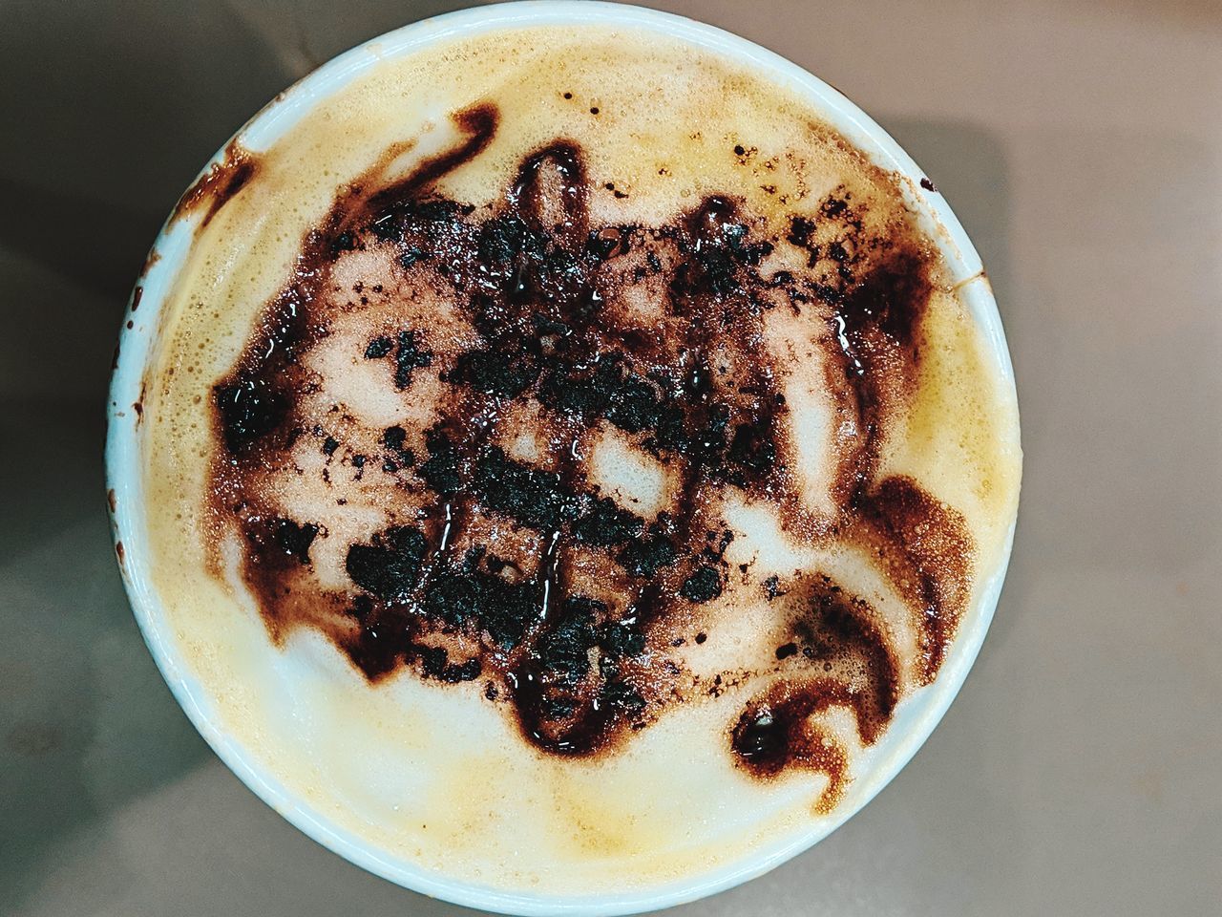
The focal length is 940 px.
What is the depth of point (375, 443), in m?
0.091
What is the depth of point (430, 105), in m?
0.082
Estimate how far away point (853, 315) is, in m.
0.091
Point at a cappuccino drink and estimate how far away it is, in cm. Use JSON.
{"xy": [568, 457], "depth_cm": 9.4}
